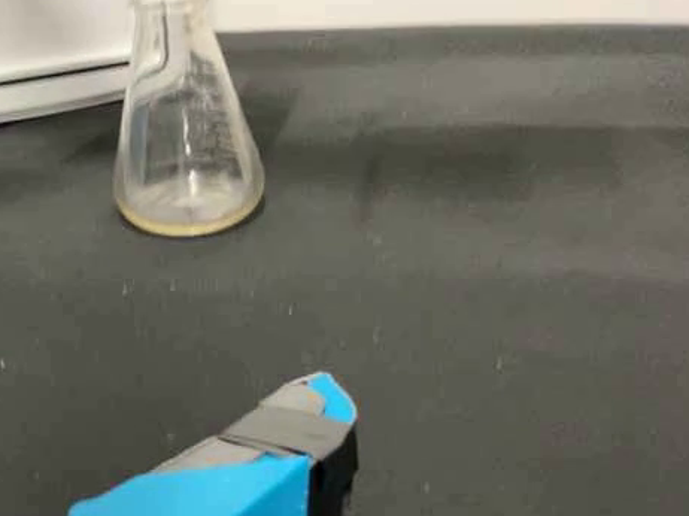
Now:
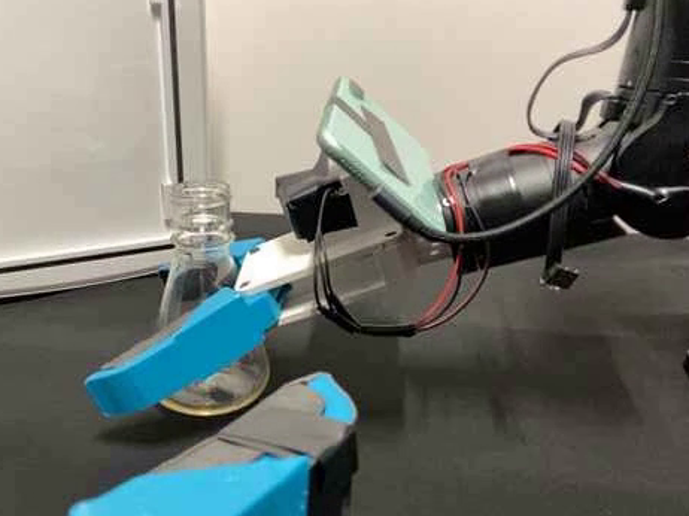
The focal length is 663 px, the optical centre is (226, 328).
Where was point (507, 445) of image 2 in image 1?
[550, 246]
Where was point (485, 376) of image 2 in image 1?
[521, 178]
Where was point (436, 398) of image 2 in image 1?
[462, 204]
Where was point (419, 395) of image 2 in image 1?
[442, 202]
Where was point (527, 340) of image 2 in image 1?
[570, 139]
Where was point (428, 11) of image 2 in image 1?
out of view
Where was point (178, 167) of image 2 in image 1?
out of view
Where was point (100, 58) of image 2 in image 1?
out of view
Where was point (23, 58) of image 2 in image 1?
out of view
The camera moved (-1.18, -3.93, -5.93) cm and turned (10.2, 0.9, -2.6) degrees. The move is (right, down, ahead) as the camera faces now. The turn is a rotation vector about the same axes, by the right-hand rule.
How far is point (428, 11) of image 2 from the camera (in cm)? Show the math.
Match in image 1: out of view, so can't triangulate
Depth: about 67.0 cm
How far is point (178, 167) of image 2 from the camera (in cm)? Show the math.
Match in image 1: out of view, so can't triangulate
Depth: about 58.1 cm
